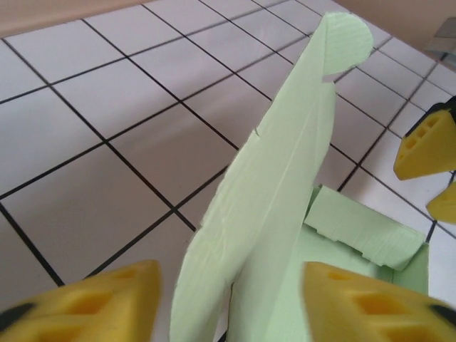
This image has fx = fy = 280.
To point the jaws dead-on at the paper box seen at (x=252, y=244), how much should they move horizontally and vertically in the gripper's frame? right 0.008 meters; up 0.001 meters
